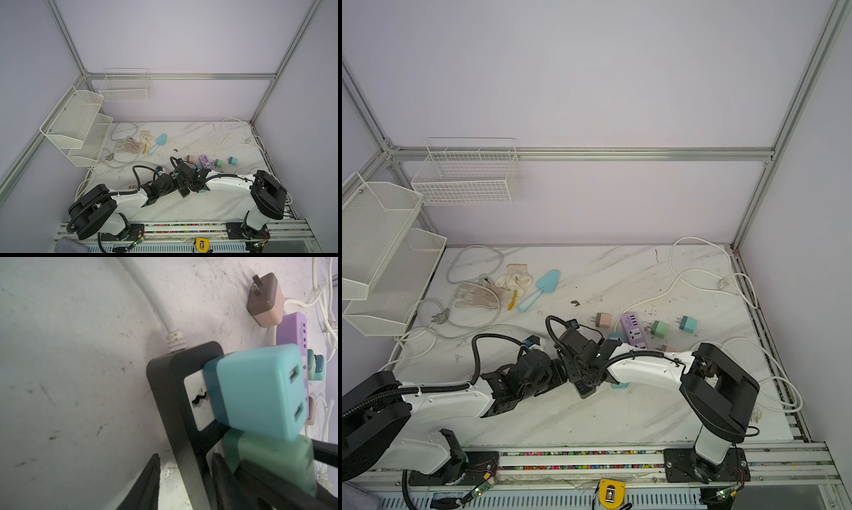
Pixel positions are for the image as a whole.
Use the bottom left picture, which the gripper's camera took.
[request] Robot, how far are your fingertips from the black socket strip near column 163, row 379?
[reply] 5.4 centimetres
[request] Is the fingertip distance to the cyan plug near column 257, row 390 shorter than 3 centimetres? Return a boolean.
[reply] false
